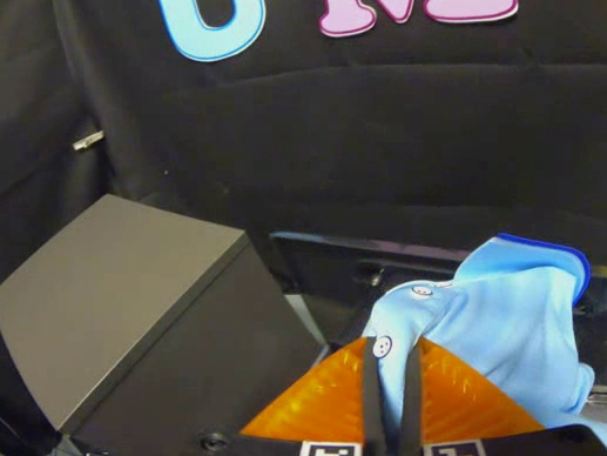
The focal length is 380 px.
Camera distance of the dark grey boxy block @ (127, 304)? approximately 14.4 inches
Is pixel (565, 12) or pixel (276, 422) the nearer one? pixel (276, 422)
Give me the range from the camera to pixel (304, 46). approximately 26.2 inches
Based on this photo, what's the distance between pixel (568, 84) and the dark grey boxy block @ (127, 304)? approximately 28.1 inches
